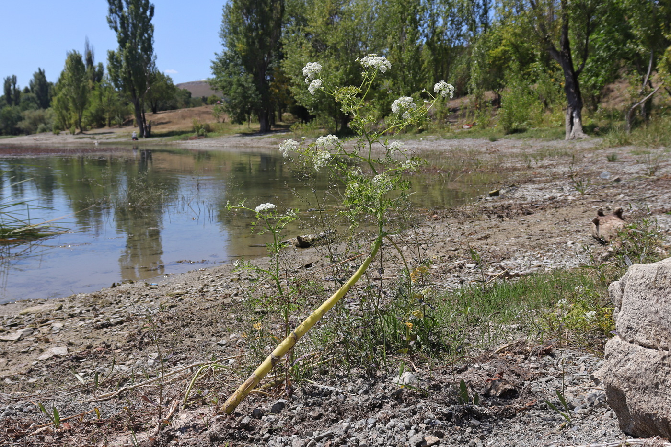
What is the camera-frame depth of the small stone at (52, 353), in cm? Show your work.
Edges: (37, 358), (68, 352)
Physical size parallel to the image plane ~ 29.1 cm
Apparent size = sqrt((68 - 37)**2 + (358 - 352)**2) = 32 px
Focal length ~ 470 px
Distance from the camera = focal length * physical size / apparent size = 470 * 29.1 / 32 = 427.4 cm
